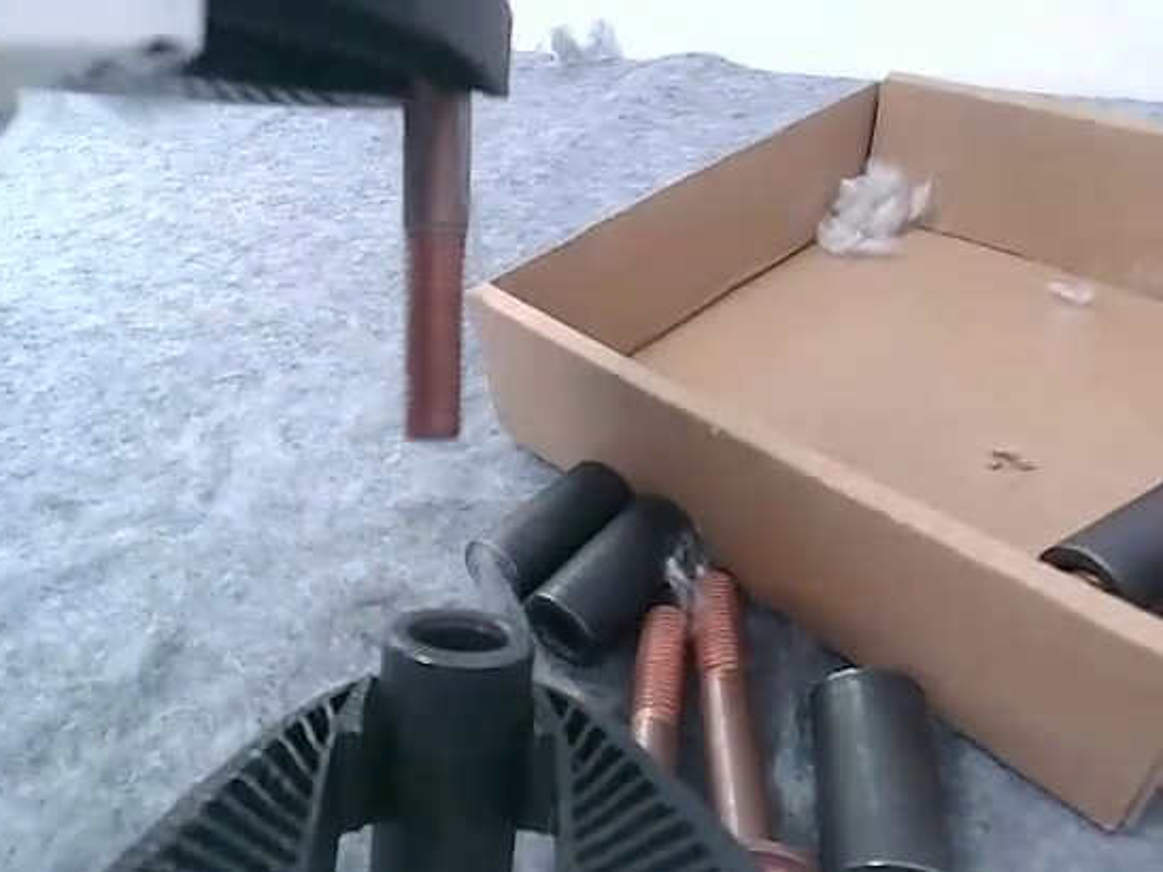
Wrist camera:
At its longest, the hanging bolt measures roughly 4.6 cm.
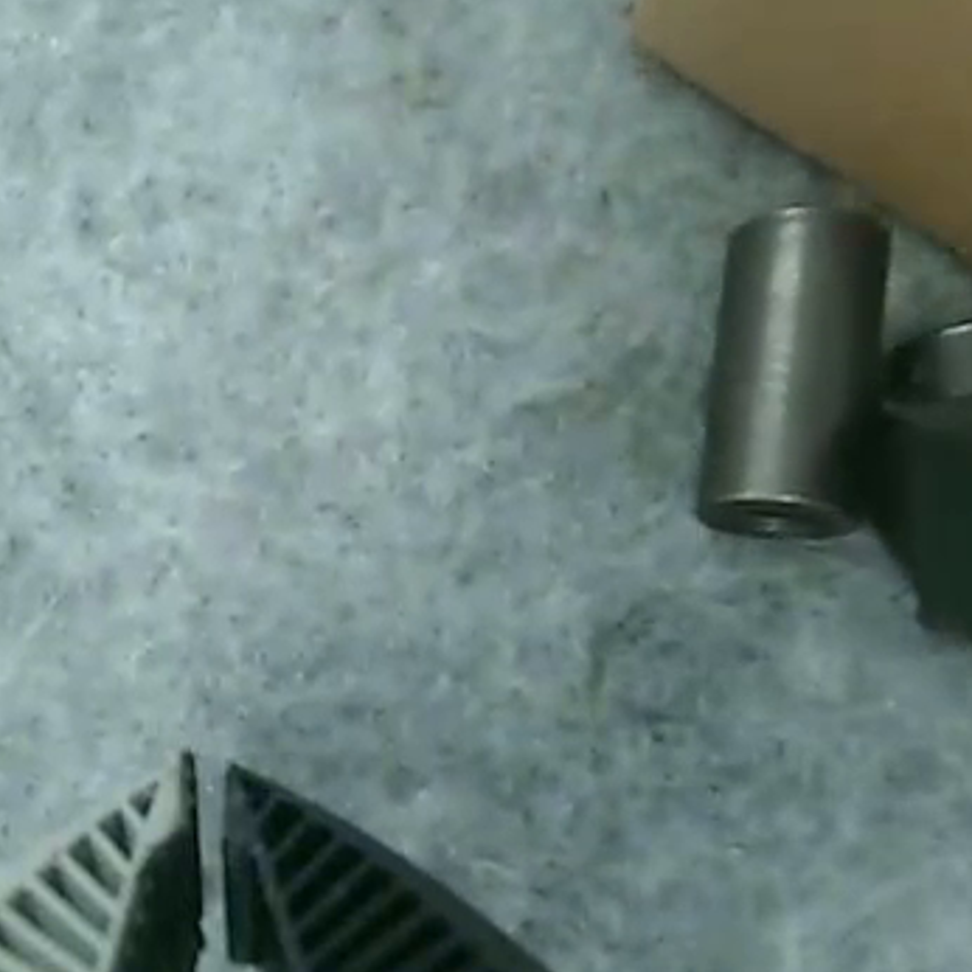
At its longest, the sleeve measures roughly 3.6 cm.
